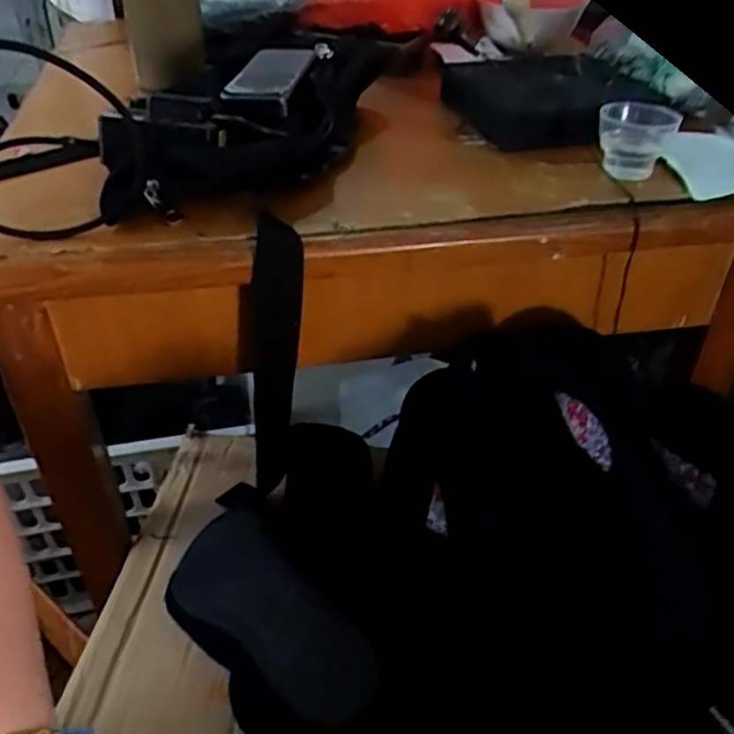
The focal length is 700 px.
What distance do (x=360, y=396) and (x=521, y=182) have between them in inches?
25.10

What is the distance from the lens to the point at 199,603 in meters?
0.501

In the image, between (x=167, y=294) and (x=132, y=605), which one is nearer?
(x=167, y=294)

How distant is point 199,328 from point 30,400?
5.57 inches

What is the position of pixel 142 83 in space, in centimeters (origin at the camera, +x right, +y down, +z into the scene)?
(-21.5, -27.2, 67.1)

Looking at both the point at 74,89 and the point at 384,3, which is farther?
the point at 74,89

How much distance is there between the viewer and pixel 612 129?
52.2 cm

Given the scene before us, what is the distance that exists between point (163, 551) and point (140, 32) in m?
0.474

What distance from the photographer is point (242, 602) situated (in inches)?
18.45

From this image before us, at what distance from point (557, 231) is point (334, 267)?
159 millimetres

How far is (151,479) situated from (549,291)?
1.577ft

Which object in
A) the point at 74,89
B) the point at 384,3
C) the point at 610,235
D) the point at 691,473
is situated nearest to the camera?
the point at 691,473

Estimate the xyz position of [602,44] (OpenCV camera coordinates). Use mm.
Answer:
(218, -298, 648)

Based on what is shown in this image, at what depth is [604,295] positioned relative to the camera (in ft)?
1.728

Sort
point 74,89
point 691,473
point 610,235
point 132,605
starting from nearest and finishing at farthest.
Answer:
point 691,473, point 610,235, point 132,605, point 74,89

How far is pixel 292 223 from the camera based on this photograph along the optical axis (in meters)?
0.453

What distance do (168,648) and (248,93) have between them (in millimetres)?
419

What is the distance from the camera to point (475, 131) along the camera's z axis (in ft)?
1.926

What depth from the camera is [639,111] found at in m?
0.517

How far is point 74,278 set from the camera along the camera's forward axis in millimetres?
424

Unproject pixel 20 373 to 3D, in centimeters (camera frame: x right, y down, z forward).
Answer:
(-24.1, 0.5, 48.8)

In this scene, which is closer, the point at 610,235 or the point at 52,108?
the point at 610,235

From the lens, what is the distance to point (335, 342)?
20.35 inches
